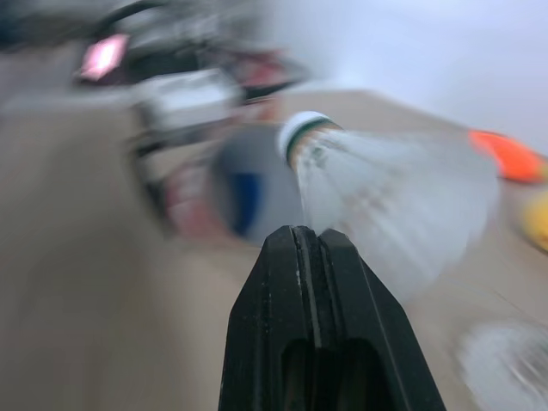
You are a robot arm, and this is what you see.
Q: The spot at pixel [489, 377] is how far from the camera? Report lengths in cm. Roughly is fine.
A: 20cm
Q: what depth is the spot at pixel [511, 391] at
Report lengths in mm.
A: 195mm
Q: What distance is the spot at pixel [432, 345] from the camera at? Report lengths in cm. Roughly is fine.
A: 22cm
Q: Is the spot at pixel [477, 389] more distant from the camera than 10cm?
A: yes
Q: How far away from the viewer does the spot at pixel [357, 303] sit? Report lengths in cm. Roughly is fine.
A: 6cm
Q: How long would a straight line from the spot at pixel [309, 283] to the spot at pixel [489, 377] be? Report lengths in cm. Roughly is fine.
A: 20cm
